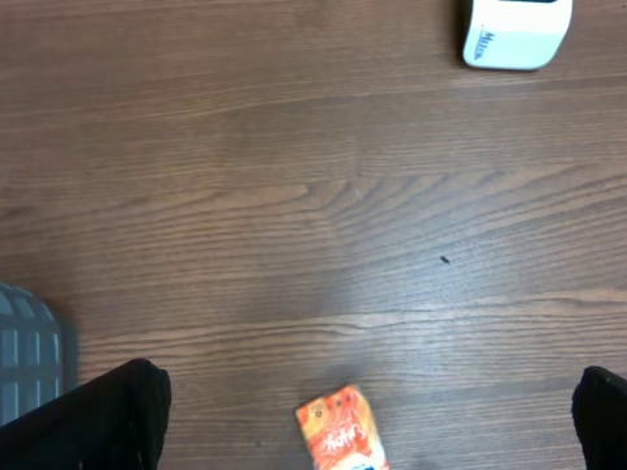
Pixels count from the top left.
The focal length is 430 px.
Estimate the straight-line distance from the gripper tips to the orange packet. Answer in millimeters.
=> 252
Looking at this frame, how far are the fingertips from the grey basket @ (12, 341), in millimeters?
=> 278
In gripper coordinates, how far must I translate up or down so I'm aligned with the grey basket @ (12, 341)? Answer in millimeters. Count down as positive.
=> 102
